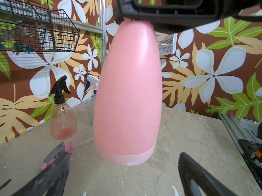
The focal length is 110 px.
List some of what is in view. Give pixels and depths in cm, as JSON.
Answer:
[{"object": "pink bottle", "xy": [127, 101], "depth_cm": 10.7}]

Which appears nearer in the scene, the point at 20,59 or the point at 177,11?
the point at 177,11

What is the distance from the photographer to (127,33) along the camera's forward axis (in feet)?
0.331

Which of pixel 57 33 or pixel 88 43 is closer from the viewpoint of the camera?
pixel 57 33

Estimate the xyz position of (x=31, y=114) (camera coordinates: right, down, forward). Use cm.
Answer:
(-40.9, 6.4, 42.7)

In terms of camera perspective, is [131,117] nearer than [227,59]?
Yes

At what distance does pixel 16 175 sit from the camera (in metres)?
0.258

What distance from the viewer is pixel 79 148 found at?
347mm

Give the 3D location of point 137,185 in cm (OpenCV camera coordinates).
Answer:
(1.6, 19.9, 26.9)

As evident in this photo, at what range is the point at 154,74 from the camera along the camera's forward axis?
0.110 m

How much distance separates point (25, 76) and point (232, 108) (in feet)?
3.099

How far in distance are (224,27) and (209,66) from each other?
0.156m

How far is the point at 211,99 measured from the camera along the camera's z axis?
0.620 metres

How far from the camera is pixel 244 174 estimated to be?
1.057ft

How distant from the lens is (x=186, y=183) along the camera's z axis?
0.289ft

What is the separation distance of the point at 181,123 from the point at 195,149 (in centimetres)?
14.3

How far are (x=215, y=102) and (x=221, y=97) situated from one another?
39 mm

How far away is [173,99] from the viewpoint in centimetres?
70.1
